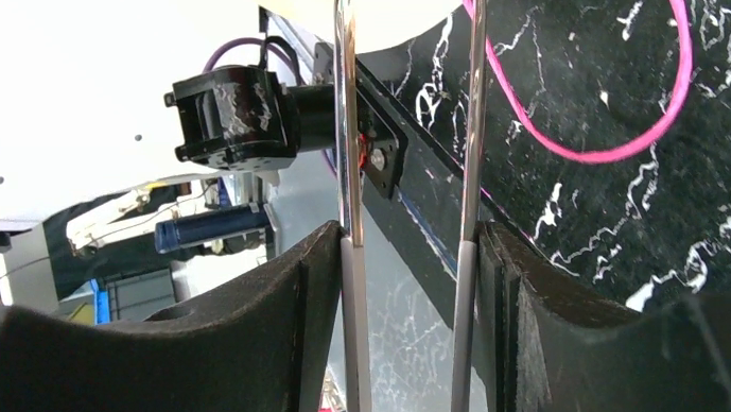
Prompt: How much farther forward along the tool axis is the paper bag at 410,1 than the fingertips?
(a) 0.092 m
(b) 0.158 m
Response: a

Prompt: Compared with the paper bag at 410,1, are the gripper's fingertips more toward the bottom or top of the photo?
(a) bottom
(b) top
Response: a

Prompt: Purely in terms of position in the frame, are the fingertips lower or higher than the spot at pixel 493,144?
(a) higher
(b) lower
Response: b

